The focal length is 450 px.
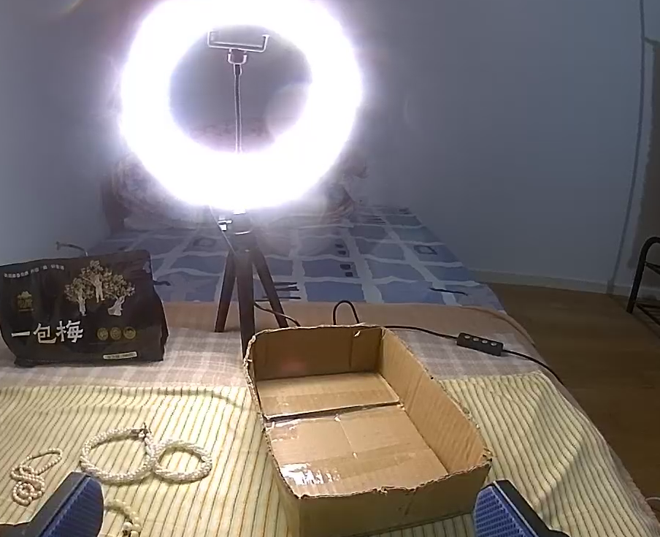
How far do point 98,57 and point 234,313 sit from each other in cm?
100.3

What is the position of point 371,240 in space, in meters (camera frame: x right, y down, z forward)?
(0.118, -0.079, 1.267)

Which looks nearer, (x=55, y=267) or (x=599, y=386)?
(x=55, y=267)

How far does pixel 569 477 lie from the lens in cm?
37.0

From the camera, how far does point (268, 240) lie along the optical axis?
47.02 inches

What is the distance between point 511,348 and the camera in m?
0.637

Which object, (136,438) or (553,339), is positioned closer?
(136,438)

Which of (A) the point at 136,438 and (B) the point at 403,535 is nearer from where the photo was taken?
(B) the point at 403,535

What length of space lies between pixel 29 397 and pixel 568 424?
0.650 metres

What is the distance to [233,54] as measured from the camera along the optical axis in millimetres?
470

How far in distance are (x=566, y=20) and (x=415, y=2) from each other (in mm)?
709

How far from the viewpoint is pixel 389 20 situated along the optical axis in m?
1.609

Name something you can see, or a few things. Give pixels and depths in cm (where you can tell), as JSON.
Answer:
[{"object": "cardboard box", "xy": [366, 423], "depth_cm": 44.9}, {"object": "ring-light tripod", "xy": [245, 296]}]

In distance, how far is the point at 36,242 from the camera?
88.1 centimetres

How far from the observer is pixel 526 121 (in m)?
1.752

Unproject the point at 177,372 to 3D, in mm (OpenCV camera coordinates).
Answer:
(-191, 127, 527)

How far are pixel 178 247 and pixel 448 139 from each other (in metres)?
1.203

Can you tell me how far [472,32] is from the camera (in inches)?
64.10
